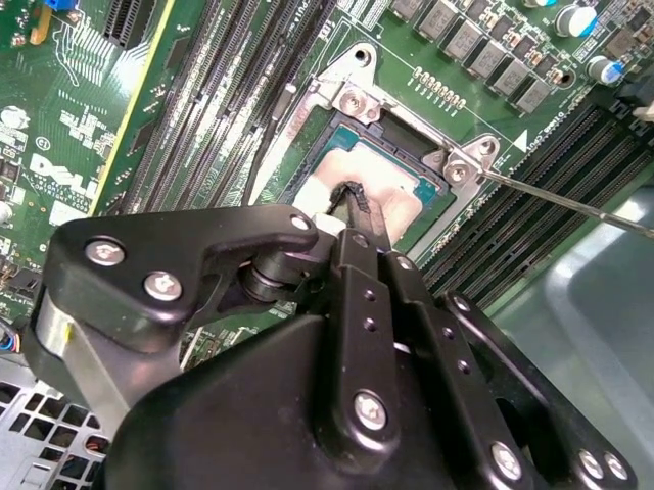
Which one is more in the foreground, pixel [283, 431] or pixel [405, 32]?

pixel [283, 431]

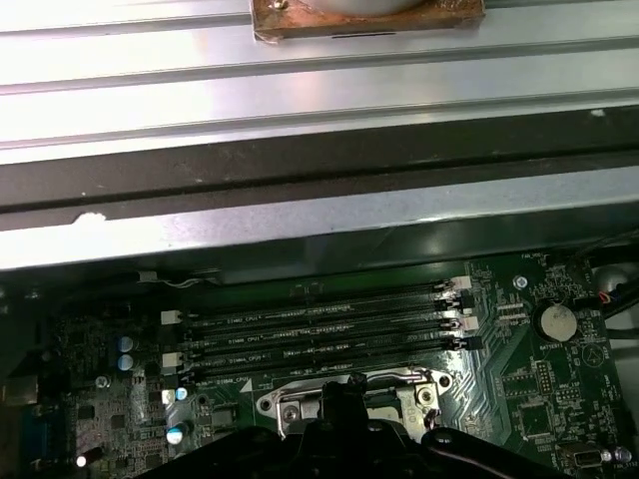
Which one is more in the foreground, pixel [58, 327] or pixel [328, 82]?

pixel [58, 327]

